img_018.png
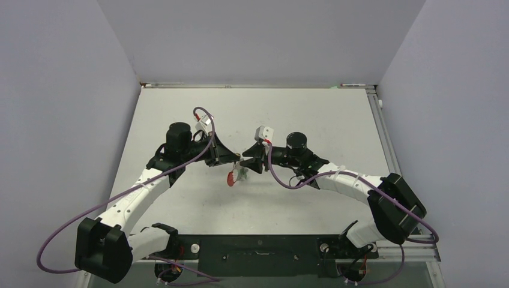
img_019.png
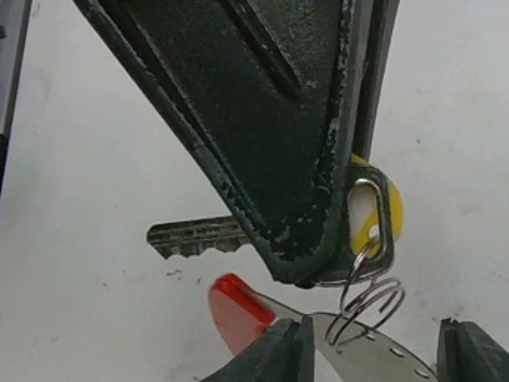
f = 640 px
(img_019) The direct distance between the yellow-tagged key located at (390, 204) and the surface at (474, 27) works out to 39.8 centimeters.
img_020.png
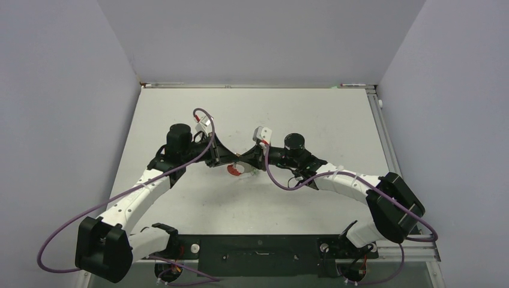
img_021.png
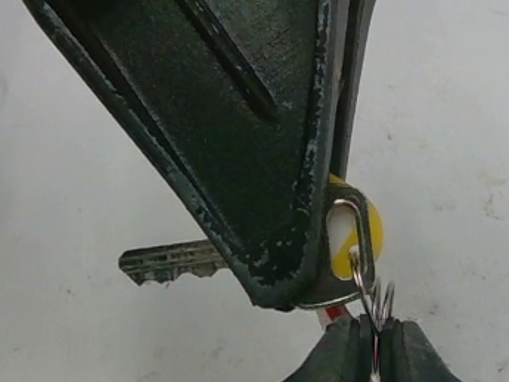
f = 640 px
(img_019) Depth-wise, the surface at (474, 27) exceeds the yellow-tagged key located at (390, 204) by 35.0 centimeters.
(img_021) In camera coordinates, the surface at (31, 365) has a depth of 35.5 centimeters.
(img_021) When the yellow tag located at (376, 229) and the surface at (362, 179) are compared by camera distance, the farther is the surface at (362, 179).
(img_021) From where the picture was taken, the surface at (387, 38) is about 47.4 centimeters away.
